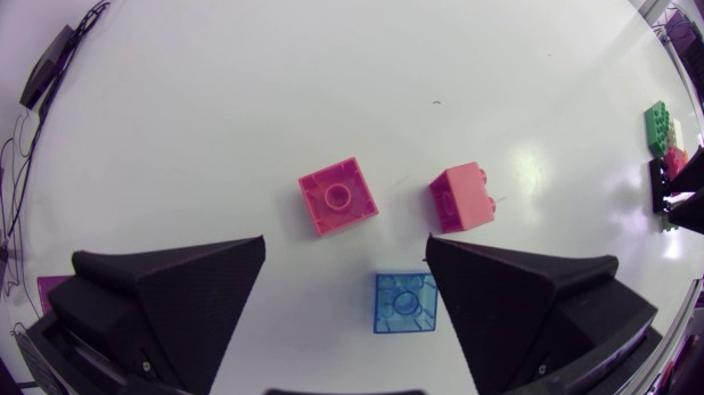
Q1. depth from camera for the point at (x=338, y=256)
A1. 14.5 cm.

Q2. Please report the distance between the lens and the point at (x=361, y=370).
A2. 13.2 cm.

Q3. Out of the point at (x=524, y=62) and the point at (x=277, y=358), which one is the farther away?
A3. The point at (x=524, y=62).

Q4. Tell me the distance from the viewpoint to the point at (x=363, y=319).
A4. 13.8 cm.

